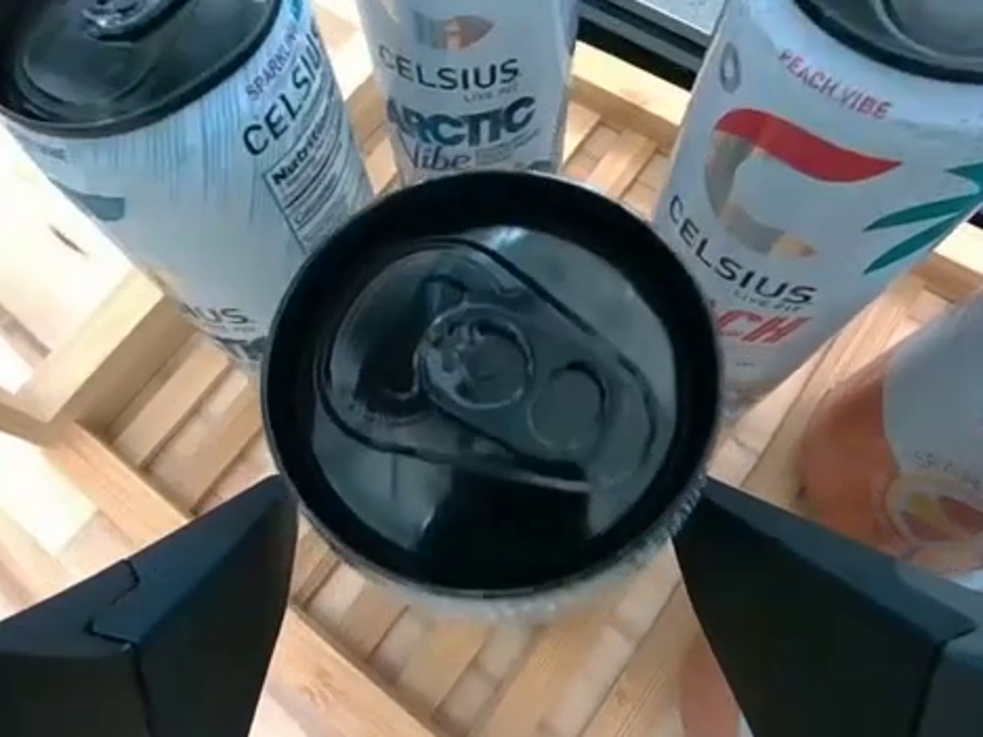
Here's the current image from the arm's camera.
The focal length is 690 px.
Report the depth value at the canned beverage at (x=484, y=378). Its depth is about 8.4 centimeters.
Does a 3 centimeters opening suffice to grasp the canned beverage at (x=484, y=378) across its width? No.
